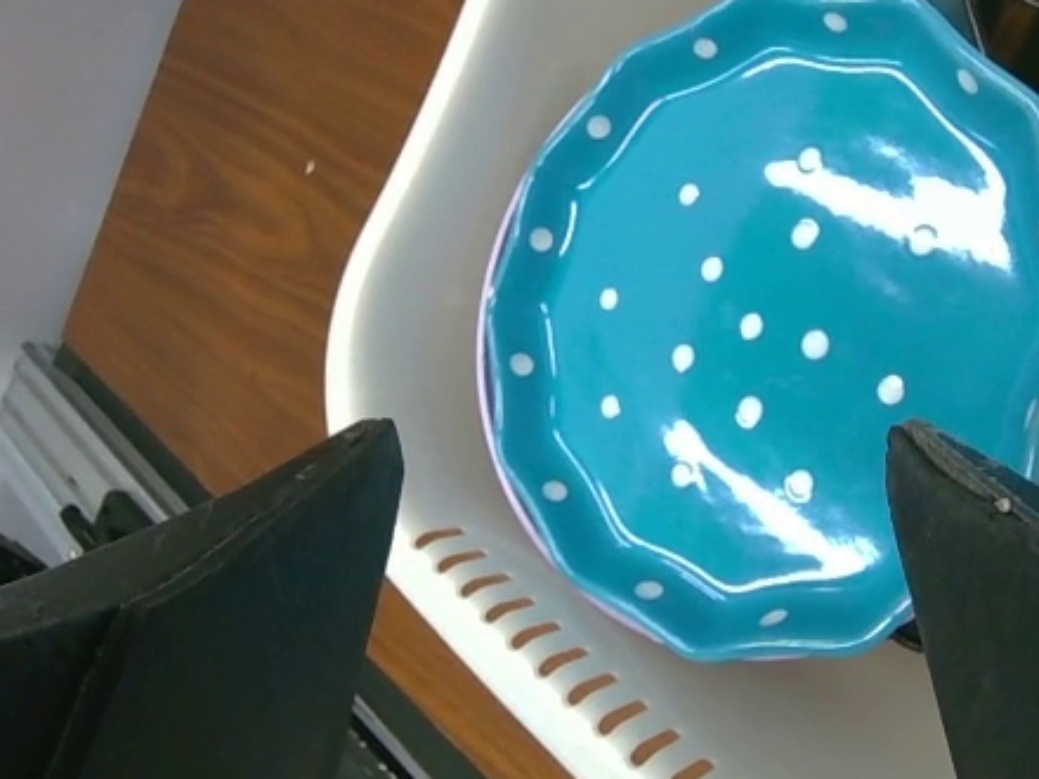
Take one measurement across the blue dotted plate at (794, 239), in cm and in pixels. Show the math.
Actual span ≈ 18.9 cm
Edges: (558, 562), (1007, 77)
Span in the image = √((1007 - 558)² + (562 - 77)²) = 661 px
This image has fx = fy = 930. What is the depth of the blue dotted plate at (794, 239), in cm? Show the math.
Depth = focal length × actual span / span in the image = 930 × 18.9 / 661 = 26.6 cm
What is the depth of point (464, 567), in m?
0.280
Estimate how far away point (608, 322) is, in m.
0.312
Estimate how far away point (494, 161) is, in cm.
33.2
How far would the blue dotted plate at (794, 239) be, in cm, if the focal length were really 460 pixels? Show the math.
Depth = focal length × actual span / span in the image = 460 × 18.9 / 661 = 13.2 cm
